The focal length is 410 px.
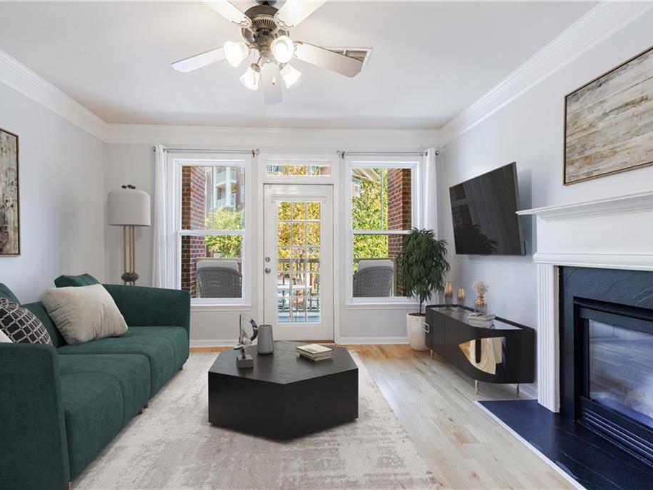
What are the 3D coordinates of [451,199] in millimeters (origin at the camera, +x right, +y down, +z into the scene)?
(1255, -460, 4158)

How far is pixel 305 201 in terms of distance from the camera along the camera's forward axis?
4.87 meters

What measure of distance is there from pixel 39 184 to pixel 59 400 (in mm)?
2420

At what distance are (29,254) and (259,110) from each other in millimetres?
2383

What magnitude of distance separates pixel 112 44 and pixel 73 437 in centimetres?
242

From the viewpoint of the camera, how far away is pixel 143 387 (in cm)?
257

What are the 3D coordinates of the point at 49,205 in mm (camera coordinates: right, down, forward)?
(-2421, -345, 3518)

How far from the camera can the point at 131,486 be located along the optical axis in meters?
1.88

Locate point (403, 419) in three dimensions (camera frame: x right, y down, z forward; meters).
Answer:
(0.51, 1.14, 2.71)

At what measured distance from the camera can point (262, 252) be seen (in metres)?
4.77

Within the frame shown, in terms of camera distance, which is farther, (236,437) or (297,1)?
(236,437)

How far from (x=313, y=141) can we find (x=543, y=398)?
3396mm

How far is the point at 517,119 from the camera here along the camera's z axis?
11.0 ft

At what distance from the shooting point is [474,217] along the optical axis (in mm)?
3774

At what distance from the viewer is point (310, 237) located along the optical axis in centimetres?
490

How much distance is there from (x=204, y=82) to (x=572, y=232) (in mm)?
2951

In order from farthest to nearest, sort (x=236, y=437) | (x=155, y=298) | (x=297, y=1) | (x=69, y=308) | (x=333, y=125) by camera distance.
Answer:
1. (x=333, y=125)
2. (x=155, y=298)
3. (x=69, y=308)
4. (x=236, y=437)
5. (x=297, y=1)

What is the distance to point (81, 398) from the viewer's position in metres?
1.87

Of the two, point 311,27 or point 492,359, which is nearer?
point 311,27

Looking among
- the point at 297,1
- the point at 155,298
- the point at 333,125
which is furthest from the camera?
the point at 333,125

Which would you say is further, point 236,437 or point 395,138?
point 395,138

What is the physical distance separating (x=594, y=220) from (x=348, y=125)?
9.34 feet

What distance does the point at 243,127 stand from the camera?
4.66 metres
